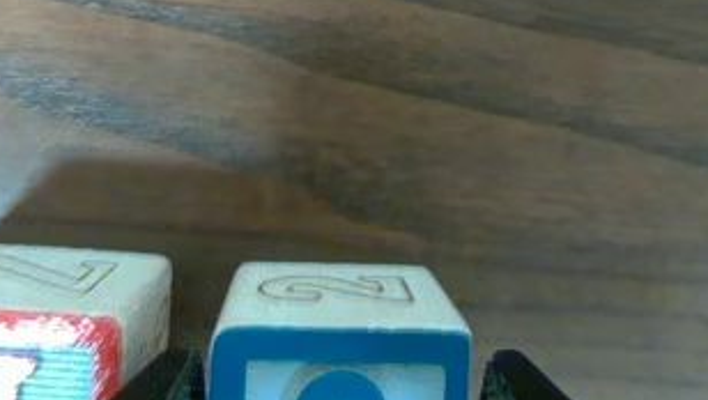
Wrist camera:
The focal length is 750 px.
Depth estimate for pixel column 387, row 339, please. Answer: It's about 0.085 metres away.
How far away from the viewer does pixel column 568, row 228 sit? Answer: I'd say 0.116 metres.
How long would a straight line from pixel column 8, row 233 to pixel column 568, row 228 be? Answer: They're about 0.085 metres apart.
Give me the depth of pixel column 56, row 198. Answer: 0.111 metres.
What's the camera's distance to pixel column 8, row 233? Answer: Pixel column 8, row 233 sits about 0.111 metres away.
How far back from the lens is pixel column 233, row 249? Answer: Estimated at 0.114 metres.
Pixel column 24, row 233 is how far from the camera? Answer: Close to 0.111 metres.
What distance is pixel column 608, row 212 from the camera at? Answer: It's about 0.116 metres away.
